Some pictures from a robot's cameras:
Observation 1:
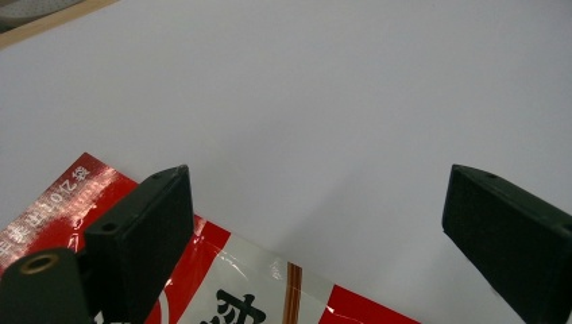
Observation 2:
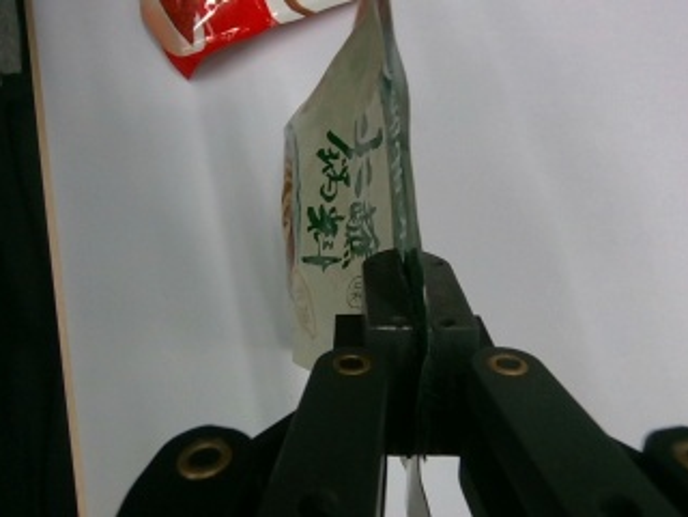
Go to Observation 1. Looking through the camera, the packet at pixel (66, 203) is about 0.16 meters away.
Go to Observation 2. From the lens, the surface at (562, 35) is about 0.30 meters away.
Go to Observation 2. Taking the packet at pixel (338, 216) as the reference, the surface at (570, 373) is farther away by 0.10 meters.
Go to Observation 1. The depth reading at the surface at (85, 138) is 0.21 meters.
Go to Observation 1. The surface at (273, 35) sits 0.26 meters from the camera.
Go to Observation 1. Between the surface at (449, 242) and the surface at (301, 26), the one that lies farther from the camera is the surface at (301, 26).
